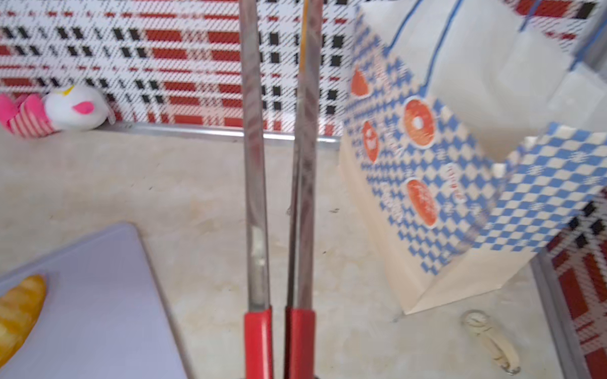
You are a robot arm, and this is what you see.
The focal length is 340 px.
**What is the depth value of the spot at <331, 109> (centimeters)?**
70.2 cm

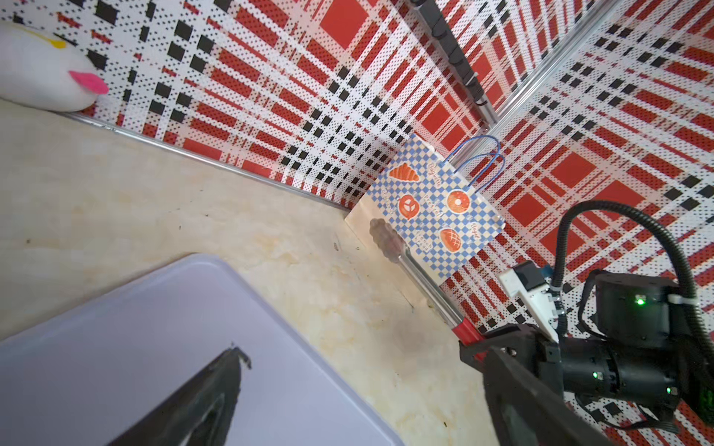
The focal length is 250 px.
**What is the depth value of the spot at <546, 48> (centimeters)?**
69.4 cm

